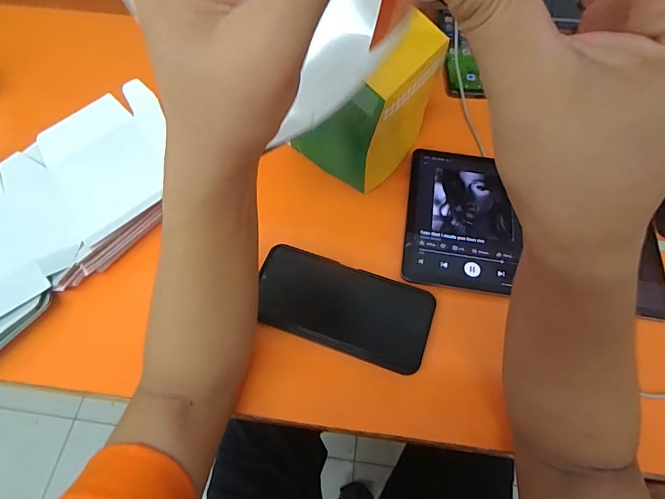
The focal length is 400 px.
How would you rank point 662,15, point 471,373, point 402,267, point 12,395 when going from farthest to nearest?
point 12,395 > point 402,267 > point 471,373 > point 662,15

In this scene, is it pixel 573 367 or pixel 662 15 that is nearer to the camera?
pixel 662 15

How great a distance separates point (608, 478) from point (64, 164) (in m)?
0.558

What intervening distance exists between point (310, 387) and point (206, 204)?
0.786 ft

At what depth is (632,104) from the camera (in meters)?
0.104

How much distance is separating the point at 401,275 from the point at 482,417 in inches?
5.48

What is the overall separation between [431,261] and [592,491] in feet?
0.689

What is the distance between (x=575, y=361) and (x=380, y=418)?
211 millimetres

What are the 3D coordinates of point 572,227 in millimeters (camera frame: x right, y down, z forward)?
(78, -7, 130)

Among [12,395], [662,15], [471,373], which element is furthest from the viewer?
[12,395]

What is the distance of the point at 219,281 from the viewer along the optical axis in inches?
8.76

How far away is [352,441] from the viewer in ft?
3.496

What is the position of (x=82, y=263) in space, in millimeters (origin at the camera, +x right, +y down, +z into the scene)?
(-235, 13, 376)

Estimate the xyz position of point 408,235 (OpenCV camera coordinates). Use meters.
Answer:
(0.077, -0.014, 0.404)

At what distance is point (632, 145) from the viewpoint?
10.8cm

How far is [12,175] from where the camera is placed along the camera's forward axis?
0.427 m

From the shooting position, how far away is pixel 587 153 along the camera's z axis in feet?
0.373

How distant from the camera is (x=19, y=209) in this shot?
16.67 inches

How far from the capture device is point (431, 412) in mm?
354

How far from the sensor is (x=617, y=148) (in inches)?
4.33

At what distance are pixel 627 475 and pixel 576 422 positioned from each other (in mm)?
59

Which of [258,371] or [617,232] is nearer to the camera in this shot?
[617,232]
